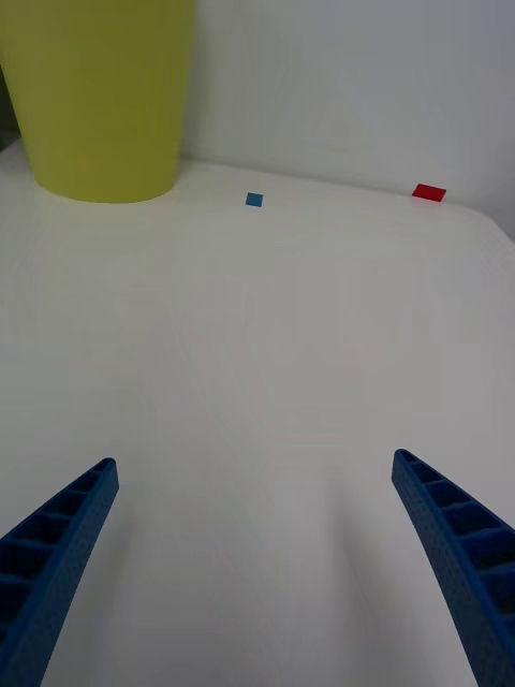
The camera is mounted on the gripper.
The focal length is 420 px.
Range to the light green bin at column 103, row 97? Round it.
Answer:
14 in
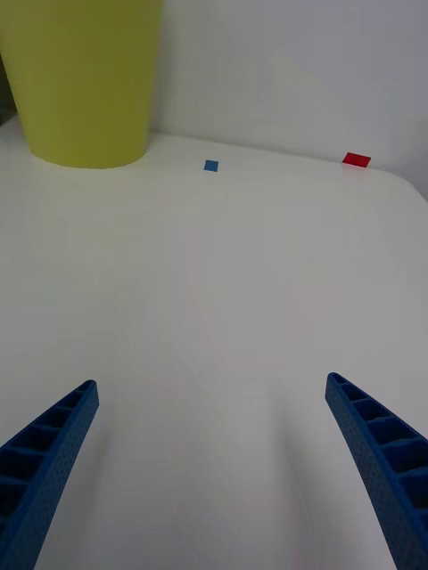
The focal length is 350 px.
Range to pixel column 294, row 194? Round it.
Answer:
19 in
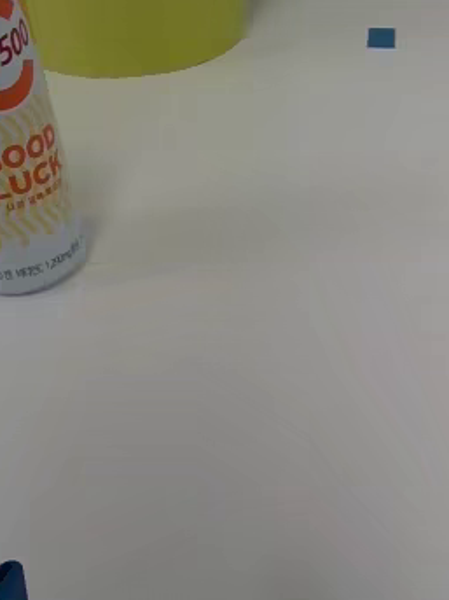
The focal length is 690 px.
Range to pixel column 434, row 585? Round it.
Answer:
7 in
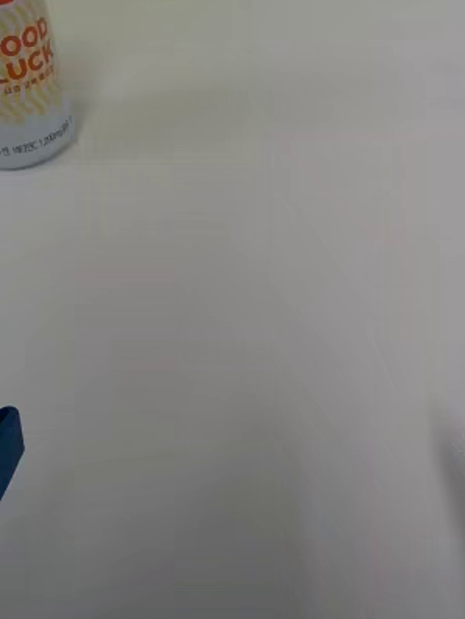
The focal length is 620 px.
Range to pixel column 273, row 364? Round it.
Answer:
8 in
